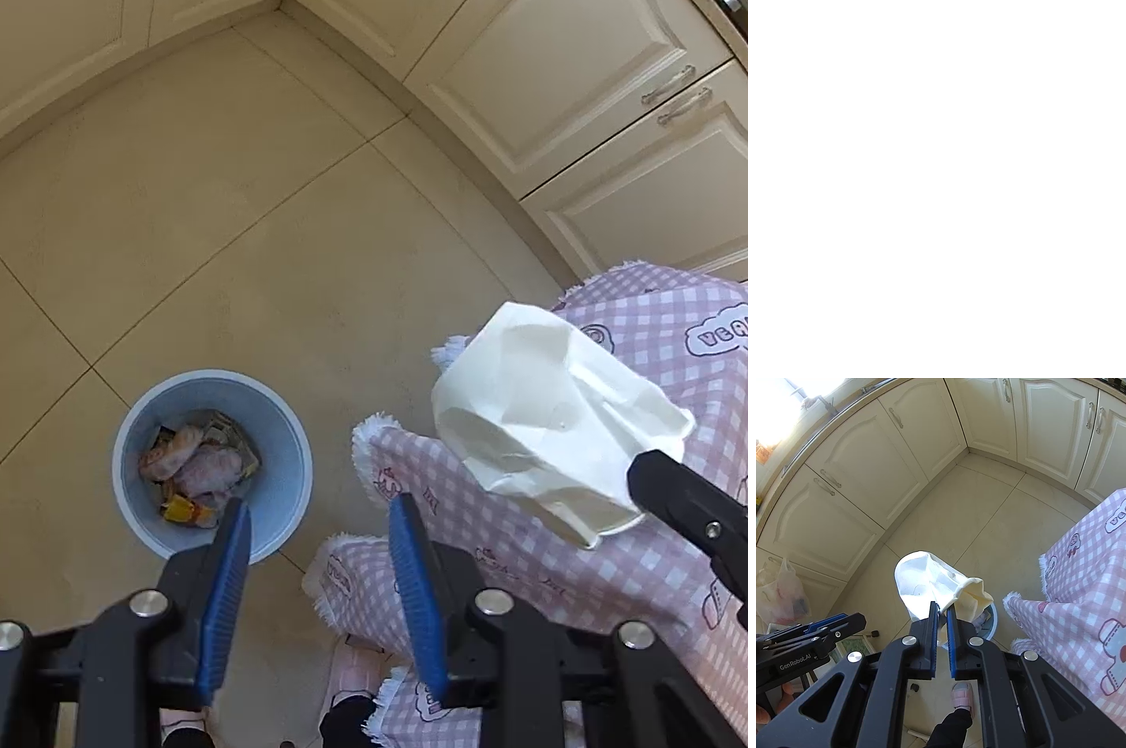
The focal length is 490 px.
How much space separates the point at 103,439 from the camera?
708 millimetres

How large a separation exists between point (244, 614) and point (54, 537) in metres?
0.357

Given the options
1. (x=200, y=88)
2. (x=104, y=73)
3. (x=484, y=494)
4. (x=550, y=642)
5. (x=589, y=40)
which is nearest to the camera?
(x=550, y=642)

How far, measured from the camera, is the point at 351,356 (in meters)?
0.927

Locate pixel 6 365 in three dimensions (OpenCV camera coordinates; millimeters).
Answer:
(-618, -19, 652)

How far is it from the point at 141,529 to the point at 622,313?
55.9 centimetres

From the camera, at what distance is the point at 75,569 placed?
644 millimetres

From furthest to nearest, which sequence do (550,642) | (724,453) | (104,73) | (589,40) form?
(104,73)
(589,40)
(724,453)
(550,642)

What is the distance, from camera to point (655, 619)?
25.8 cm

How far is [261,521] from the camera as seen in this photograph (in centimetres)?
63.8

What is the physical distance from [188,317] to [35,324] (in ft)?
0.924

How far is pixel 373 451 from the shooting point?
20.61 inches

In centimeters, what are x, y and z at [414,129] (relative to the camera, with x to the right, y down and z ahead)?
(11.4, -61.5, 111.6)

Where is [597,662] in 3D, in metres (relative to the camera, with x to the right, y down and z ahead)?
(0.040, 0.049, 0.067)

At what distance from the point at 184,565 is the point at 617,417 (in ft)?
0.467

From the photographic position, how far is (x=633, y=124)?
75.8cm

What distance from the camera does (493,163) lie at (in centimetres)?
106.0

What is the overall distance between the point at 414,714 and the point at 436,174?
3.610 ft

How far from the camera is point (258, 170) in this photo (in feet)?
3.017

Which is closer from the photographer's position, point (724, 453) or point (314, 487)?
point (724, 453)

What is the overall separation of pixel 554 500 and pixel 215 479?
25.91 inches

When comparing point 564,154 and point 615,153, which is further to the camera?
point 564,154

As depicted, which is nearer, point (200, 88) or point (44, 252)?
point (44, 252)
